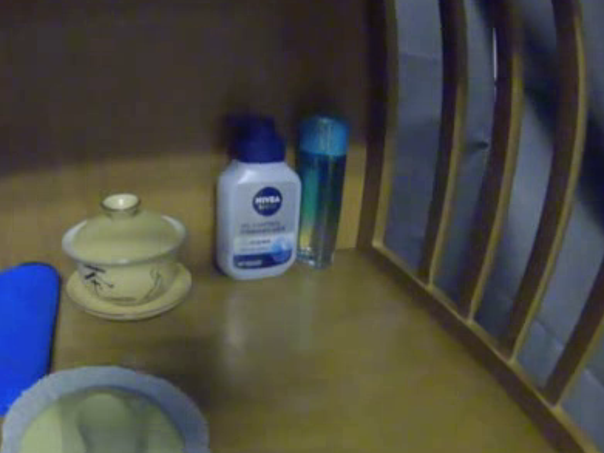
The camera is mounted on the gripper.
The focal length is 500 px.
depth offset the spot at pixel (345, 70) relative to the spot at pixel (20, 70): 0.104m
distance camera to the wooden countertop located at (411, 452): 0.227m
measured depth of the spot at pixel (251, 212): 0.353m
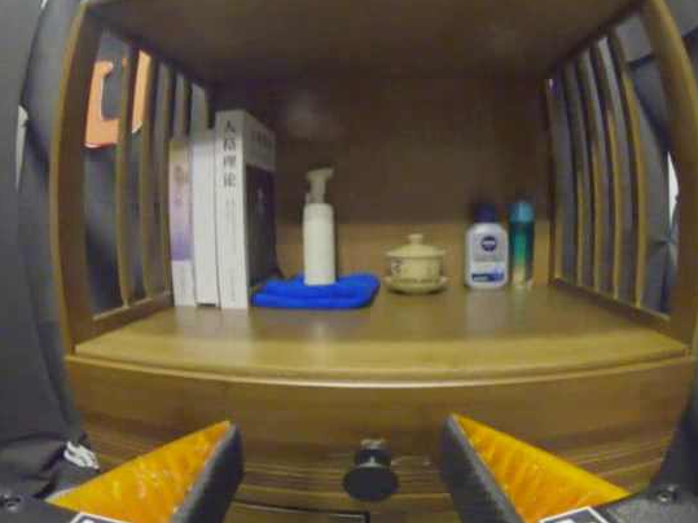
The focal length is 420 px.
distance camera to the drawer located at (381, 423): 0.271m
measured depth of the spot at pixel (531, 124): 0.570m
